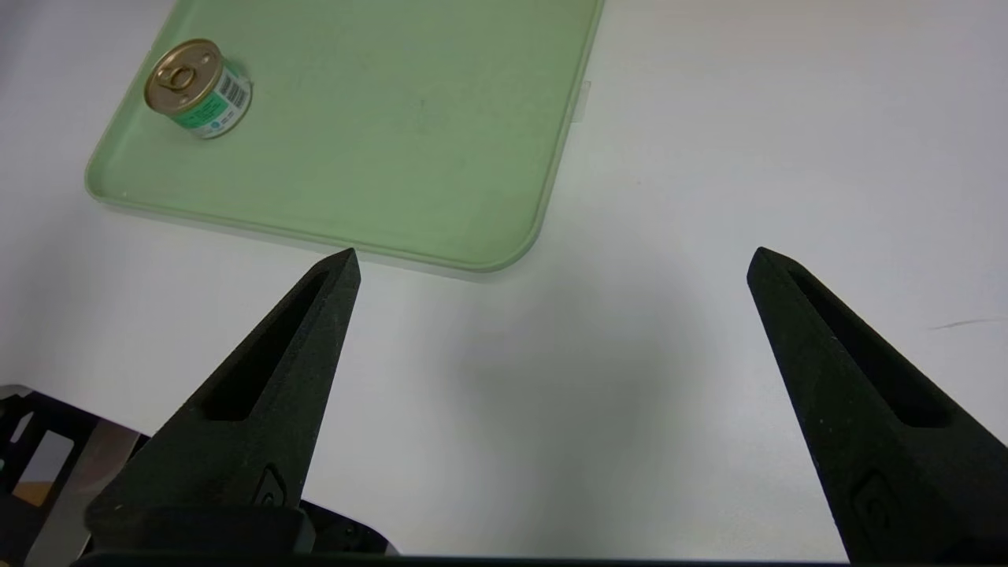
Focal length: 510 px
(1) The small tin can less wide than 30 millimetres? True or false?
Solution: false
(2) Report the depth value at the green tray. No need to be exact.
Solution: 334 millimetres
